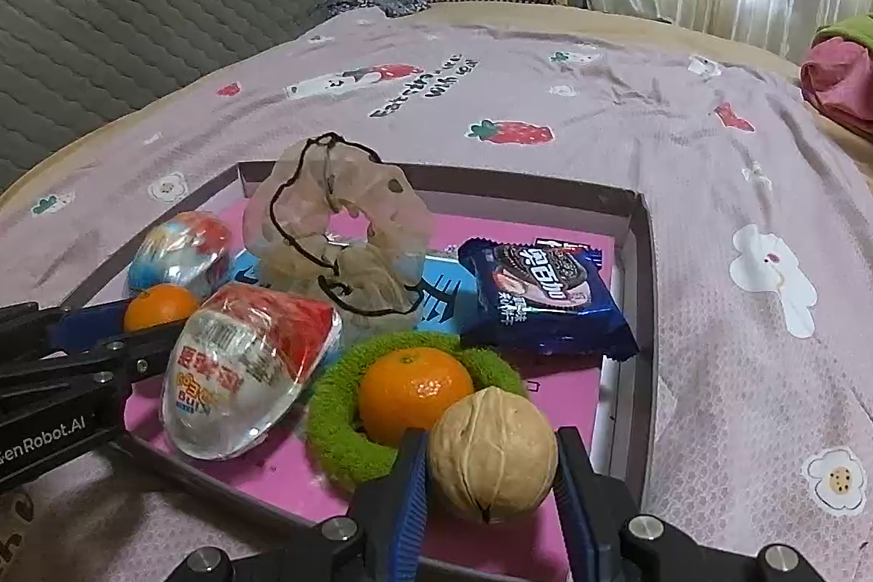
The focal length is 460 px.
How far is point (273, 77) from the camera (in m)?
0.553
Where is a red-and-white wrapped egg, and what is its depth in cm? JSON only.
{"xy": [246, 369], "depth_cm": 13.3}
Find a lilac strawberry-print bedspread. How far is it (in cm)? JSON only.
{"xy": [760, 160], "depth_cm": 37.7}
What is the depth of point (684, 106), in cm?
47.3
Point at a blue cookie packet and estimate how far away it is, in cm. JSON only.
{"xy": [544, 302], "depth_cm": 17.2}
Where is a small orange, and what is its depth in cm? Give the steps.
Pixel: (414, 392)
Edge pixels: (358, 414), (464, 366)
Apparent size = sqrt((464 - 358)^2 + (414 - 366)^2) = 116 px
Real size ≈ 3.9 cm
Depth = focal length * real size / apparent size = 460 * 3.9 / 116 = 15.5 cm
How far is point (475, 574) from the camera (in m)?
0.097
